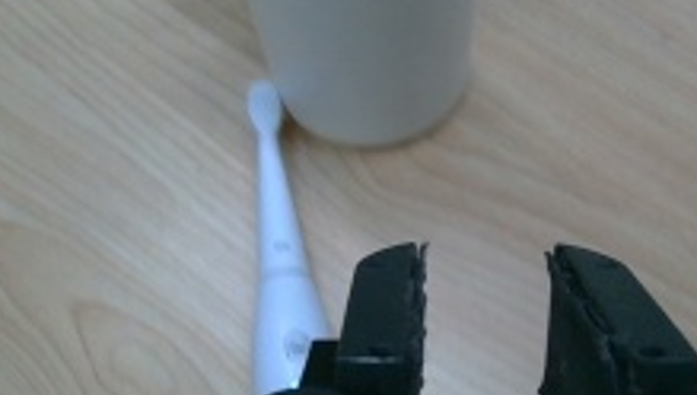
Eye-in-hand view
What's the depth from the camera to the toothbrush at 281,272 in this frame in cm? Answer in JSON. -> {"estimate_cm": 20.7}
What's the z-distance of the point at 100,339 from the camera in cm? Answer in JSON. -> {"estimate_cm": 21.5}
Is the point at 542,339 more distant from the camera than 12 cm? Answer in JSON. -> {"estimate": true}
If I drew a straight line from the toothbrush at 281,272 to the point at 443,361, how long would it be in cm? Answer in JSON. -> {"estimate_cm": 5.5}
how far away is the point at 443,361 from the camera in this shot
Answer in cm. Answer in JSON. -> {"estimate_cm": 19.8}
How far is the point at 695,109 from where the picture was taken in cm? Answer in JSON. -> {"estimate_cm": 23.8}
